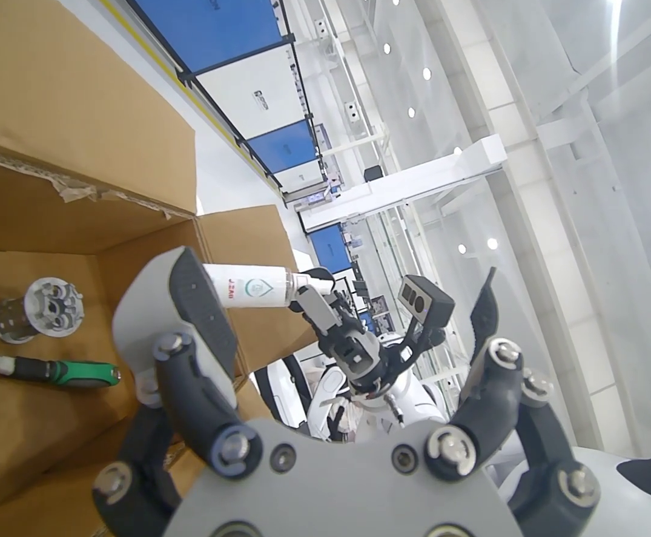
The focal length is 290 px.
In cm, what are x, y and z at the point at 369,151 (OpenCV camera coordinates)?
(108.2, -292.2, 698.9)

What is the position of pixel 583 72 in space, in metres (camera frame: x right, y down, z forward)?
(3.498, -2.665, 3.341)

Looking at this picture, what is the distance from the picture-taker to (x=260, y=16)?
7.282ft

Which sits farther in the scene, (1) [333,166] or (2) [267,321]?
(1) [333,166]

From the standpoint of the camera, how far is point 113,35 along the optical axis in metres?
1.734

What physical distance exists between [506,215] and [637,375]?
11.573 feet

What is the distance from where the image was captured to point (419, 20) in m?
4.987

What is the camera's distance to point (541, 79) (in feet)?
12.967

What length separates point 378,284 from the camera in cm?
737.9

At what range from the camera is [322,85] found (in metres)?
6.334

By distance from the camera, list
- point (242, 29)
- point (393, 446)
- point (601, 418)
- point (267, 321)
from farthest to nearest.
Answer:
point (601, 418)
point (242, 29)
point (267, 321)
point (393, 446)

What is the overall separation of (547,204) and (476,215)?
1541 mm

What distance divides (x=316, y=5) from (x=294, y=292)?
303.80 inches

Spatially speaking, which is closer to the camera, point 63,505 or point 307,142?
point 63,505

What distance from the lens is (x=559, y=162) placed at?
433.0 cm

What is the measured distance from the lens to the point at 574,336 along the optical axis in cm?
465.5

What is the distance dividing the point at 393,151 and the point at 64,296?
7.554 meters

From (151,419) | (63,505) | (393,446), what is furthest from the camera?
(63,505)

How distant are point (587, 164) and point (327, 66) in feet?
18.075

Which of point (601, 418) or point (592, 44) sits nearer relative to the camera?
point (592, 44)

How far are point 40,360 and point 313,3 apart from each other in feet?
25.544

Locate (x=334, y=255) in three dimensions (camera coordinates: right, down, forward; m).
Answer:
(0.228, -0.305, 6.813)

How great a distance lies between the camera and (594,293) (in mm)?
4492
